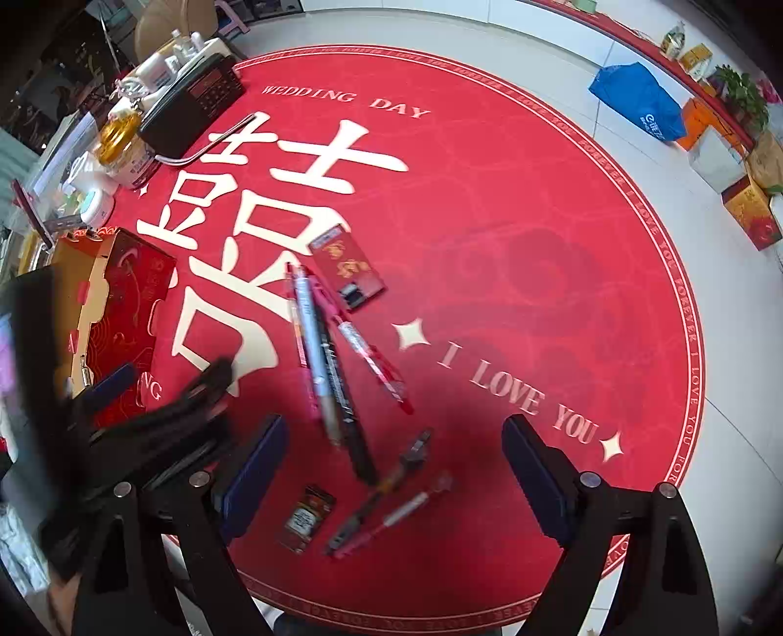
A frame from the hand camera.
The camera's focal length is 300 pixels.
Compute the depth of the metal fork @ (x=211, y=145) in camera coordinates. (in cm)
Approximately 27.7cm.
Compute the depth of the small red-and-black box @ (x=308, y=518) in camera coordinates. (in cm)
Approximately 19.7cm.
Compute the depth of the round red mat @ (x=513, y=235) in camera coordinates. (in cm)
Approximately 22.5cm.
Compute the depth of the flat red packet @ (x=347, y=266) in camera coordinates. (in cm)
Approximately 22.3cm.
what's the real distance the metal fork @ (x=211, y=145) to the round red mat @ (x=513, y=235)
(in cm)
Approximately 37.4cm.
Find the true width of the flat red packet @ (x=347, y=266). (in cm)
Approximately 3.6cm.
